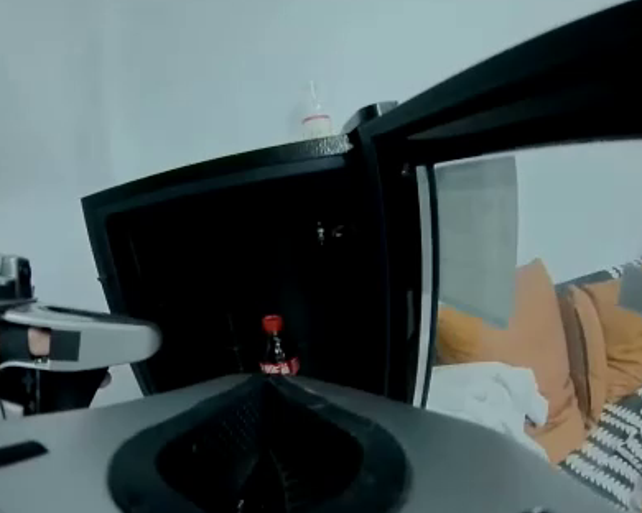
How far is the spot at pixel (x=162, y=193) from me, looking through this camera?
~9.7 inches.
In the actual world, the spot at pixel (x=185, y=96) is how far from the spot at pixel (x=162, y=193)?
~17.3 inches.
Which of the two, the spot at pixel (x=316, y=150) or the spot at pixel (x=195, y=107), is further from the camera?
The spot at pixel (x=195, y=107).
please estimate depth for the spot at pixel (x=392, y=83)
~21.3 inches.
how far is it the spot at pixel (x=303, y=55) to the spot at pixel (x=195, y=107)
~11.6 inches.
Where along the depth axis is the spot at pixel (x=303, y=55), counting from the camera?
~20.0 inches.
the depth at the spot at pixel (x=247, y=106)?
~20.7 inches.
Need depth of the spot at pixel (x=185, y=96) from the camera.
~19.5 inches.
